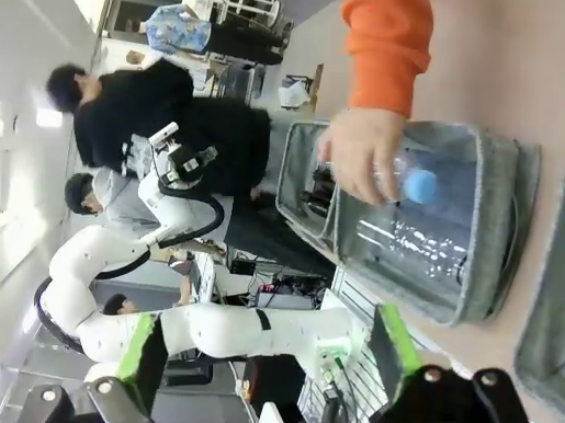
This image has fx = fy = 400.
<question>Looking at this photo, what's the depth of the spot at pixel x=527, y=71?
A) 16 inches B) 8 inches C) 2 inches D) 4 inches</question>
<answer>A</answer>
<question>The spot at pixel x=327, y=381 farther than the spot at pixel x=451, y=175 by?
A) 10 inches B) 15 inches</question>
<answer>B</answer>
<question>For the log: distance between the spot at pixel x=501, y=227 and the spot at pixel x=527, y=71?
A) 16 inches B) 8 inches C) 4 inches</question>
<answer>B</answer>
